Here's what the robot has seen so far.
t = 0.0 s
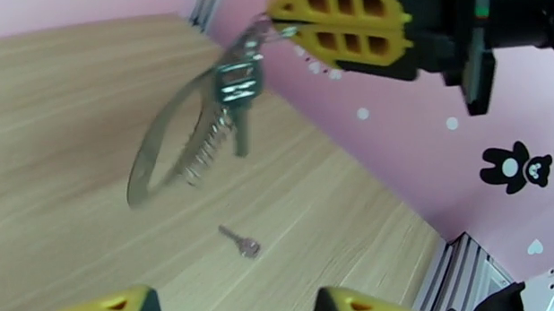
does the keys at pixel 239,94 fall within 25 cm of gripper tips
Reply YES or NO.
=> YES
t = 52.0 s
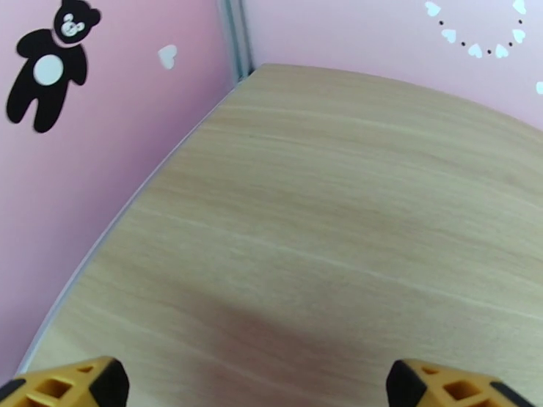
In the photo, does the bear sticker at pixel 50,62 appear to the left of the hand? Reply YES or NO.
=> YES
